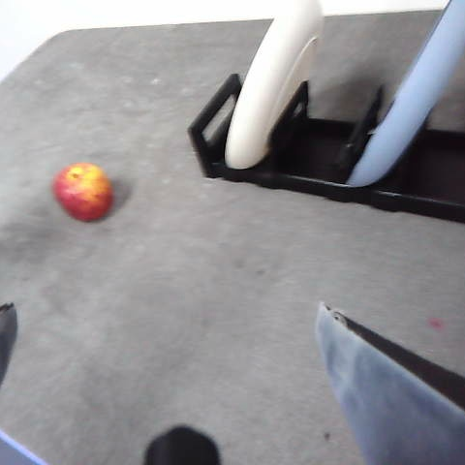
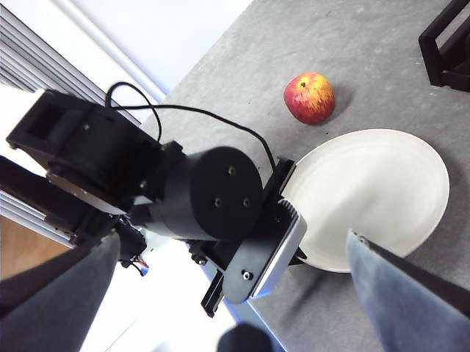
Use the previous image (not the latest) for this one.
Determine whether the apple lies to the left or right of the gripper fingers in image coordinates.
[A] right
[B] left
[B] left
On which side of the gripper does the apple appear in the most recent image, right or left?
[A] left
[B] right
[B] right
